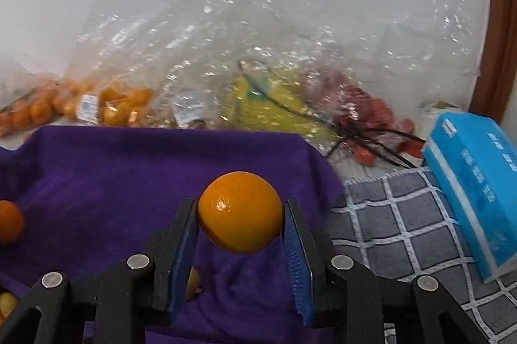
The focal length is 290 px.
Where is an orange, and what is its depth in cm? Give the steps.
Pixel: (238, 209)
Opposite edges: (216, 179), (266, 246)
Size in the image = sqrt((266 - 216)^2 + (246 - 179)^2) = 84 px
Physical size ≈ 3.3 cm
Distance = focal length * physical size / size in the image = 290 * 3.3 / 84 = 11.4 cm
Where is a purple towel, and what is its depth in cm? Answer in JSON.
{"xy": [92, 194], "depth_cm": 26.4}
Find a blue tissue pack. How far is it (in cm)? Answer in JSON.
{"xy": [482, 183], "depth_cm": 16.8}
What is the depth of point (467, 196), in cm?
18.4
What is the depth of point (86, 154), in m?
0.306
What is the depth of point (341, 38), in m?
0.351
